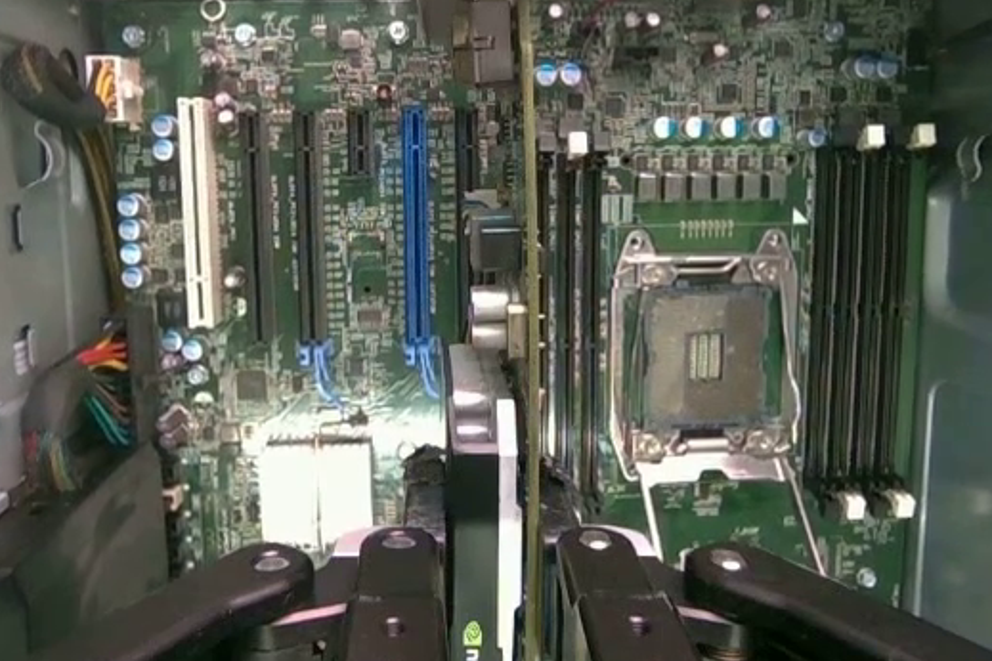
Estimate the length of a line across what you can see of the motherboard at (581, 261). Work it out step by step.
True size ≈ 31.7 cm
Opposite edges: (122, 245), (919, 274)
Apparent size = √((919 - 122)² + (274 - 245)²) = 798 px
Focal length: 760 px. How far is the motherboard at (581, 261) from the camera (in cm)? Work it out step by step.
Distance from the camera = focal length · true size / apparent size = 760 · 31.7 / 798 = 30.2 cm
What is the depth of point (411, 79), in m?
0.289
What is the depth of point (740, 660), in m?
0.094
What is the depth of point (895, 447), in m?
0.312
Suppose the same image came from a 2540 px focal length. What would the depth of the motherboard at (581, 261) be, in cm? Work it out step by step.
Distance from the camera = focal length · true size / apparent size = 2540 · 31.7 / 798 = 100.9 cm
